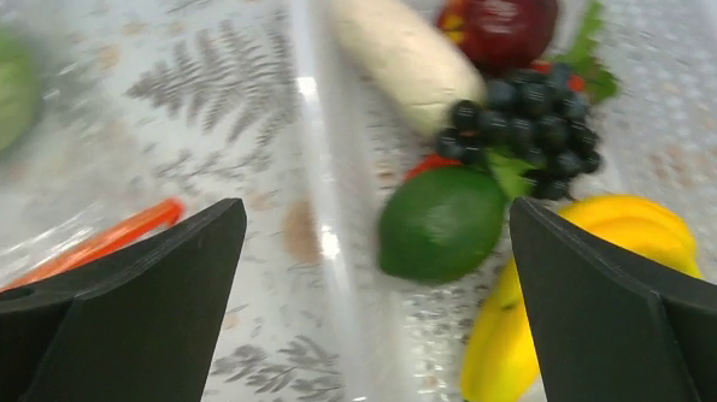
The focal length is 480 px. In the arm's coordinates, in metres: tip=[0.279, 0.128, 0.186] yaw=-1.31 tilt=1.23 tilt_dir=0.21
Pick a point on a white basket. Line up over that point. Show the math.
White basket: at (319, 131)
Spot straight below the gripper: (355, 247)
Error right in the image ≈ -0.020 m
Error up in the image ≈ 0.054 m
Image right, in the arm's axes = (cos(yaw), sin(yaw)) = (cos(-1.31), sin(-1.31)) = (0.258, -0.966)
Image up, in the arm's axes = (-sin(yaw), cos(yaw)) = (0.966, 0.258)
Move = error right × image right + error up × image up = -0.020 × (0.258, -0.966) + 0.054 × (0.966, 0.258) = (0.047, 0.033) m
New position = tip + move = (0.279, 0.128) + (0.047, 0.033) = (0.326, 0.161) m
Distance to move = √(0.047² + 0.033²) = 0.057 m
Lined up before the move (within 0.02 m)? 0.057 ≥ 0.02, so no
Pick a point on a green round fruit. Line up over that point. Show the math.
Green round fruit: at (440, 222)
Spot straight below the gripper: (355, 247)
Error right in the image ≈ 0.047 m
Error up in the image ≈ 0.018 m
Image right, in the arm's axes = (cos(yaw), sin(yaw)) = (cos(-1.31), sin(-1.31)) = (0.258, -0.966)
Image up, in the arm's axes = (-sin(yaw), cos(yaw)) = (0.966, 0.258)
Move = error right × image right + error up × image up = 0.047 × (0.258, -0.966) + 0.018 × (0.966, 0.258) = (0.030, -0.041) m
New position = tip + move = (0.279, 0.128) + (0.030, -0.041) = (0.309, 0.087) m
Distance to move = √(0.030² + (-0.041)²) = 0.051 m
Lined up before the move (within 0.02 m)? 0.051 ≥ 0.02, so no
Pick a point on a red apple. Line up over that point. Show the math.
Red apple: at (500, 17)
Spot straight below the gripper: (355, 247)
Error right in the image ≈ 0.090 m
Error up in the image ≈ 0.149 m
Image right, in the arm's axes = (cos(yaw), sin(yaw)) = (cos(-1.31), sin(-1.31)) = (0.258, -0.966)
Image up, in the arm's axes = (-sin(yaw), cos(yaw)) = (0.966, 0.258)
Move = error right × image right + error up × image up = 0.090 × (0.258, -0.966) + 0.149 × (0.966, 0.258) = (0.167, -0.048) m
New position = tip + move = (0.279, 0.128) + (0.167, -0.048) = (0.446, 0.080) m
Distance to move = √(0.167² + (-0.048)²) = 0.174 m
Lined up before the move (within 0.02 m)? 0.174 ≥ 0.02, so no
